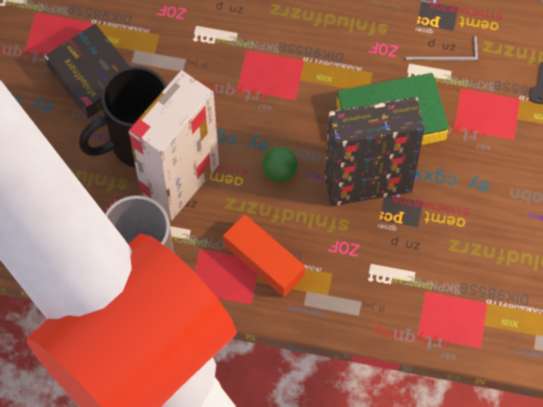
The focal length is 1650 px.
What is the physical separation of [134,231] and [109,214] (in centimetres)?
9.0

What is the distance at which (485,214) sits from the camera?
181.8cm

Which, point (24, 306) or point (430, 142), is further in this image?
point (24, 306)

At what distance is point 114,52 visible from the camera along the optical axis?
6.113ft

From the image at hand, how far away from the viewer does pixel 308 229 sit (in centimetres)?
181.2

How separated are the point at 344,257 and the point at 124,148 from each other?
26.8cm

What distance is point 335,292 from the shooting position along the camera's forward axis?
178.3 cm

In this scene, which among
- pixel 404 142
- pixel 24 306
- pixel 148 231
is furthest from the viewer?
pixel 24 306

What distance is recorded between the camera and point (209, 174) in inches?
72.09

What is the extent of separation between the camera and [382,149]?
1.703 m

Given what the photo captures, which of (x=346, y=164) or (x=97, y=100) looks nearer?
(x=346, y=164)

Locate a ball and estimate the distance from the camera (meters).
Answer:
[280, 164], 1.800 meters

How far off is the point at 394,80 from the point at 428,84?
0.039 metres

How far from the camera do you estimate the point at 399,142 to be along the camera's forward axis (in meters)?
1.695

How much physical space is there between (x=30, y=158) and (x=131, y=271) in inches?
4.42

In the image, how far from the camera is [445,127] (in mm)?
1824

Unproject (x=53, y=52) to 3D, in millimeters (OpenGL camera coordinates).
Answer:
(-247, 171, -1864)

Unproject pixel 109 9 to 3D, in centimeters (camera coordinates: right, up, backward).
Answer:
(-18.8, 22.6, -191.8)
